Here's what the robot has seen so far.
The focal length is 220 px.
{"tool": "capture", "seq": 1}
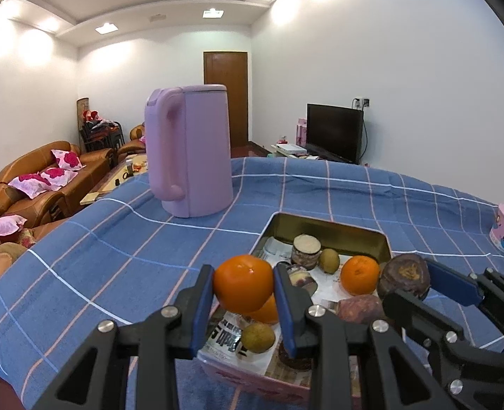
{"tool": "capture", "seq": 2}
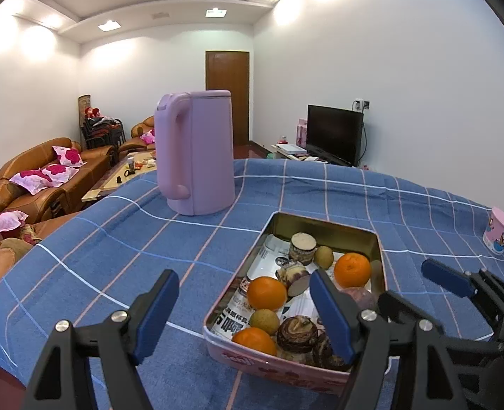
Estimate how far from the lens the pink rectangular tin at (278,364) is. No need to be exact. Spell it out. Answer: one hundred seventeen millimetres
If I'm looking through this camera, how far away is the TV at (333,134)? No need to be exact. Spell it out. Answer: one thousand seven hundred thirty-seven millimetres
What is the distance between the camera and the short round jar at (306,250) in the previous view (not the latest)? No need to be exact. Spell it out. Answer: two hundred twenty-nine millimetres
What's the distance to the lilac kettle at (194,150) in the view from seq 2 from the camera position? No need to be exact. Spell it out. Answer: three hundred twenty-six millimetres
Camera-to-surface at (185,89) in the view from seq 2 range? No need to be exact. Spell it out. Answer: three thousand five hundred sixty-two millimetres
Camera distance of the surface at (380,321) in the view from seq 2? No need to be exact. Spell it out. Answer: sixty-five millimetres
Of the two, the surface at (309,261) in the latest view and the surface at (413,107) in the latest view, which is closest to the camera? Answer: the surface at (309,261) in the latest view
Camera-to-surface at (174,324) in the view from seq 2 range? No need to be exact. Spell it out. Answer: one hundred seventy-four millimetres
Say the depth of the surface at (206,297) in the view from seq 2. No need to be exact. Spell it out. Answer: two hundred nine millimetres
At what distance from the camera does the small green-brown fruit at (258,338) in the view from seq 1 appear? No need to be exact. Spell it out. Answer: one hundred forty-three millimetres
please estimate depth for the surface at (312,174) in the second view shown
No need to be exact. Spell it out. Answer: four hundred forty-three millimetres
